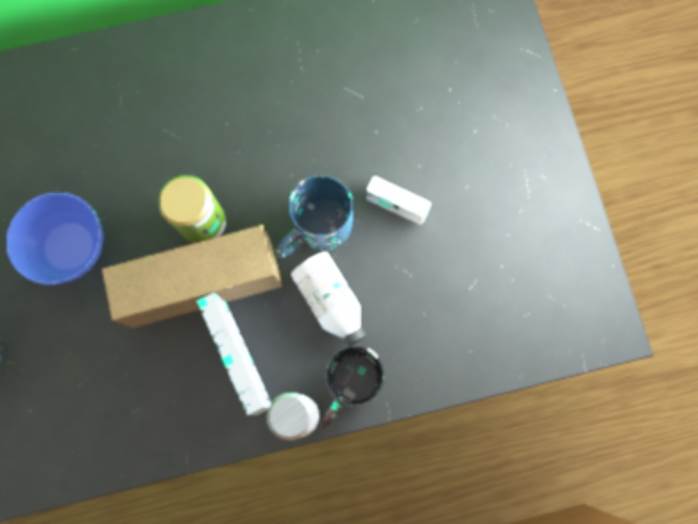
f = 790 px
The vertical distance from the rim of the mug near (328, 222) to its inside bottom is 0.10 m.
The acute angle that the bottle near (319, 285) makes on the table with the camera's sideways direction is 59 deg.
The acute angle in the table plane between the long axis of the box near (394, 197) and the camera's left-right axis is 26 deg.
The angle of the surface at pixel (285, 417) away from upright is 90 deg.
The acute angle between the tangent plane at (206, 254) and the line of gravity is 90 deg.
